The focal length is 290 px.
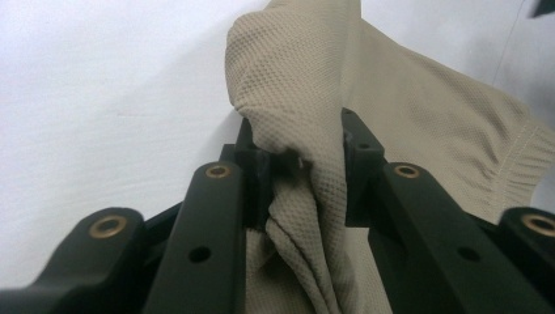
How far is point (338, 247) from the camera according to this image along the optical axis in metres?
0.09

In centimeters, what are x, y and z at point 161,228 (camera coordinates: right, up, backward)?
(-2.9, -1.8, -7.1)

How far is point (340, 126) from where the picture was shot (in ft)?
0.29

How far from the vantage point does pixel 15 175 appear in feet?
0.37

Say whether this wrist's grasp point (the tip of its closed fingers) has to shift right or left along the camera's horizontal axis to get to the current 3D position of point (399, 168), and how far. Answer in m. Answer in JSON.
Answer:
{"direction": "right", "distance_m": 0.028}

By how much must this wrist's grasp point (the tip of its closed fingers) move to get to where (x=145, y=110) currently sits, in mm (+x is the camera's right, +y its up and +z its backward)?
(-68, 18, -29)

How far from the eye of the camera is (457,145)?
0.491 ft

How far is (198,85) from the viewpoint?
0.15 metres

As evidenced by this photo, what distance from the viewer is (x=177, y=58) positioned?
15.1 centimetres

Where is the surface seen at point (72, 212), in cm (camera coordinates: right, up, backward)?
(-8.2, -2.2, -11.2)

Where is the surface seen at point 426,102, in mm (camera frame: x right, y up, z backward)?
(85, 31, -162)

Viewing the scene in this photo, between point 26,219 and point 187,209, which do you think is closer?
point 187,209

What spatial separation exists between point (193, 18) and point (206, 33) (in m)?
0.01

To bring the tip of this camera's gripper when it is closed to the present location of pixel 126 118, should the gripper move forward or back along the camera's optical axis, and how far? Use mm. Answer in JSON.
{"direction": "forward", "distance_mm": 25}

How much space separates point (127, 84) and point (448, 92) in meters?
0.18

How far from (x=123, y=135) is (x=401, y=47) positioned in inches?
6.70

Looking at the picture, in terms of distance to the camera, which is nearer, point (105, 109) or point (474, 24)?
point (105, 109)

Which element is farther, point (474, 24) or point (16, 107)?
point (474, 24)

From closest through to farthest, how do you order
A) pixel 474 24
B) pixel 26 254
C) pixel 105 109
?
pixel 26 254 → pixel 105 109 → pixel 474 24

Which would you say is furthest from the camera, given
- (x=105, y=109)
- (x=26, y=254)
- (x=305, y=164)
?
(x=105, y=109)

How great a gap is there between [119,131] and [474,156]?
17.6 cm

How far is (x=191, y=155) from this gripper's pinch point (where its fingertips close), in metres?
0.05

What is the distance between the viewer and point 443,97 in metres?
0.17

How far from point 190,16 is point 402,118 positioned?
0.13 m

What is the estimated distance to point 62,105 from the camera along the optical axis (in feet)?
0.41

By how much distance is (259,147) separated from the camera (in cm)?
8.1
